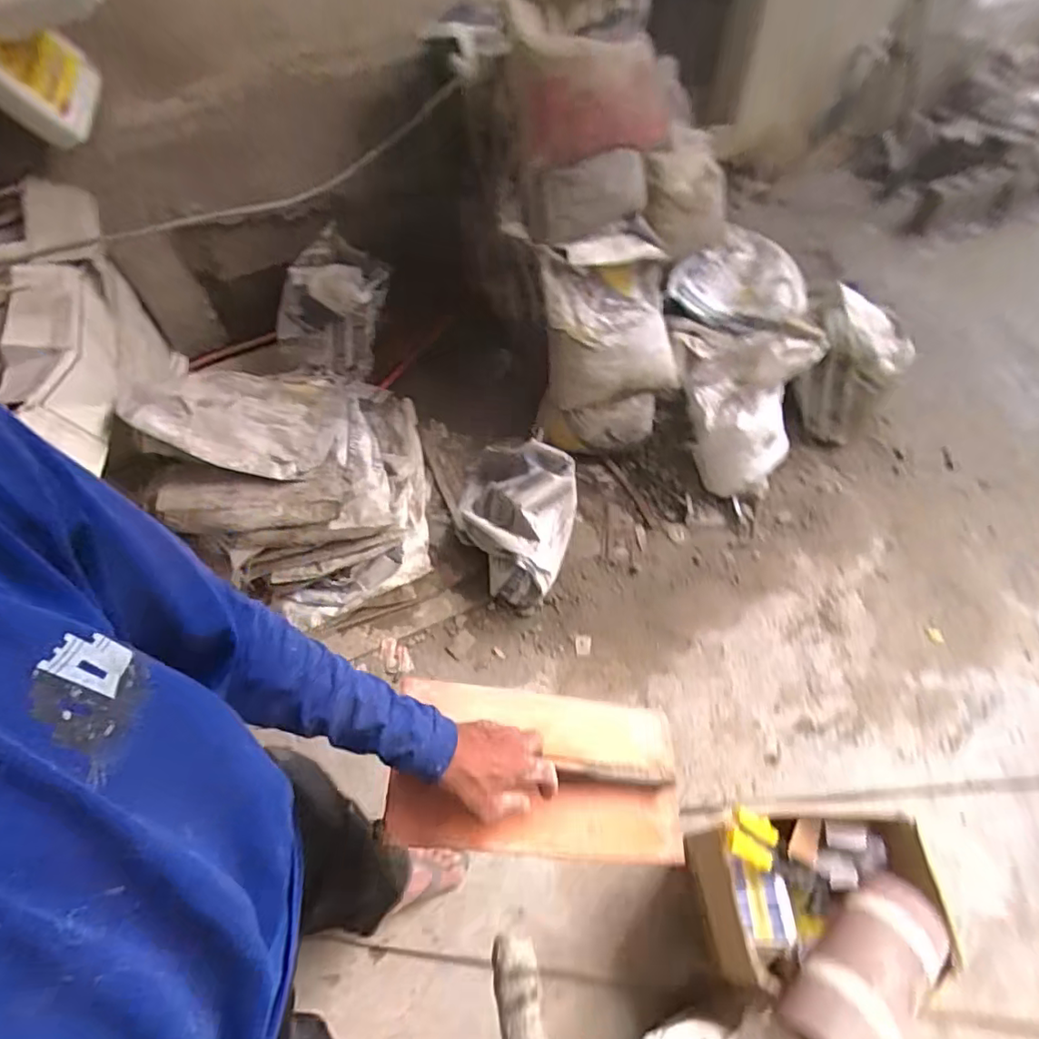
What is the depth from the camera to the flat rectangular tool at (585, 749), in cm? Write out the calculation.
Edges: (388, 777), (678, 802)
True size parallel to the image plane: about 31.5 cm
Size in the image = sqrt((678 - 388)^2 + (802 - 777)^2) = 291 px
Focal length: about 560 px
Distance from the camera = focal length * true size / size in the image = 560 * 31.5 / 291 = 60.6 cm
